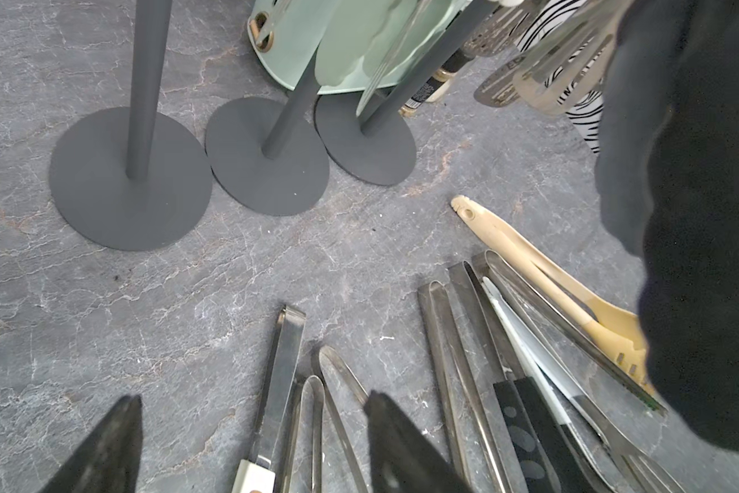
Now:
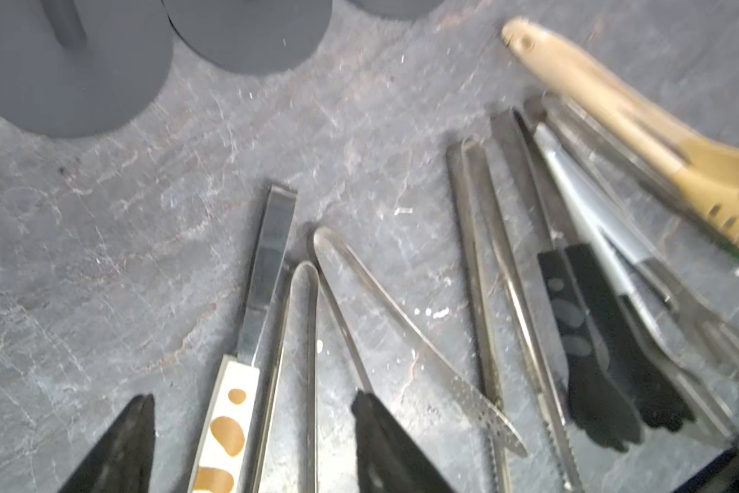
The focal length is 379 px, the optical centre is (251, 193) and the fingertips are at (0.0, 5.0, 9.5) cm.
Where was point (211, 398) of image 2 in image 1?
out of view
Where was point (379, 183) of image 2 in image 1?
[367, 312]
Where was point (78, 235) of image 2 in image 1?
[124, 335]
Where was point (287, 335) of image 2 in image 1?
[296, 444]
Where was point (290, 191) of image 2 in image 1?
[300, 312]
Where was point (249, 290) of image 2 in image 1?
[266, 397]
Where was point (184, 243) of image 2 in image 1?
[211, 351]
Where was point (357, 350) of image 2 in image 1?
[357, 463]
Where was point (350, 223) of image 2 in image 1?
[345, 344]
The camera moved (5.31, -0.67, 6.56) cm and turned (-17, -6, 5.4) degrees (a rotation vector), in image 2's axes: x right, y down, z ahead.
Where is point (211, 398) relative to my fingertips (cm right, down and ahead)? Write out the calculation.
Match in image 1: out of view, so can't triangulate
Depth ≈ 22.8 cm
Right of the camera ≈ -2.4 cm
Down from the camera ≈ 11.5 cm
From the fingertips = (right, down, depth) - fingertips = (-2.4, 11.5, 22.8) - (0.0, 5.0, 9.5) = (-2.4, 6.5, 13.3) cm
Between the fingers? no
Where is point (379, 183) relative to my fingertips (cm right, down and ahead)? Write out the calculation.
Match in image 1: (367, 312)
Lens distortion: small
Without the rotation = (367, 312) rotated by (17, 6, -5.4) degrees = (412, 185)
Shift in x = 412 - 379 = 33 px
Pixels from centre = 412 - 251 = 161 px
Depth = (focal length × move right - pixels from centre × move ahead) / shift = (379 × 5.31 - 161 × 6.56) / 33 = (2012.49 - 1056.16) / 33 = 956.33 / 33 = 29.0 cm
Right of the camera = (x - centre x) × depth / focal length = (379 - 251) × 29.0 / 379 = 9.8 cm
Down from the camera = (y - centre y) × depth / focal length = (183 - 193) × 29.0 / 379 = -0.8 cm
From the fingertips = (right, down, depth) - fingertips = (9.8, -0.8, 29.0) - (0.0, 5.0, 9.5) = (9.8, -5.8, 19.5) cm
Between the fingers? no
